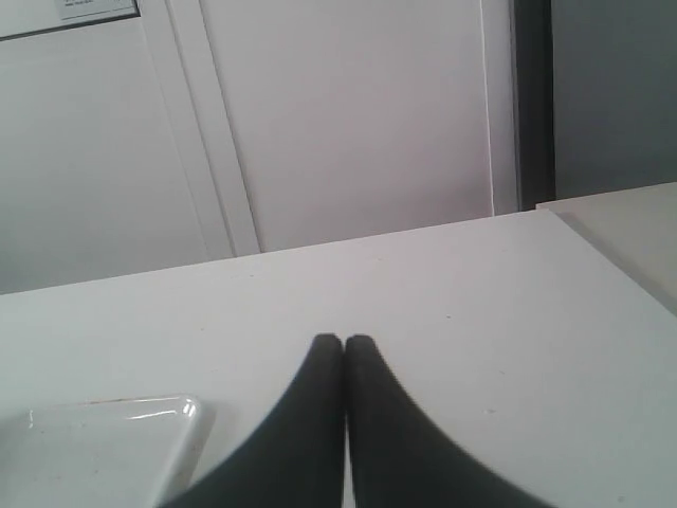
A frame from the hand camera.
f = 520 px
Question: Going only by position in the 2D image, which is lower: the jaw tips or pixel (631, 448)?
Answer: Pixel (631, 448)

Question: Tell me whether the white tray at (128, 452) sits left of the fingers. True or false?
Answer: True

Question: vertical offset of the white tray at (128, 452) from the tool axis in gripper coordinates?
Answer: Down 236mm

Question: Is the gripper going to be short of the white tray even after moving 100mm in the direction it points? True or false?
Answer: True

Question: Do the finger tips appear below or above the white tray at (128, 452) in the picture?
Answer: Above

